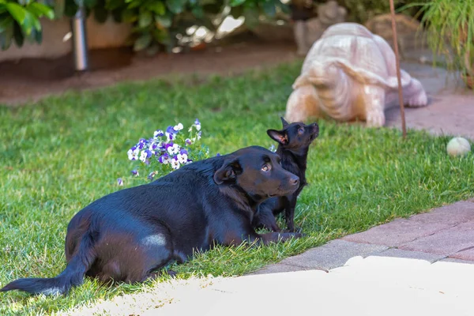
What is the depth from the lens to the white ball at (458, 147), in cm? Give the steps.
Edge pixels: (446, 147), (470, 147)
Physical size across the view: about 19.9 cm
Apparent size = 470 - 446 = 24 px
Focal length: about 1530 px
Depth = focal length * physical size / apparent size = 1530 * 19.9 / 24 = 1268.6 cm
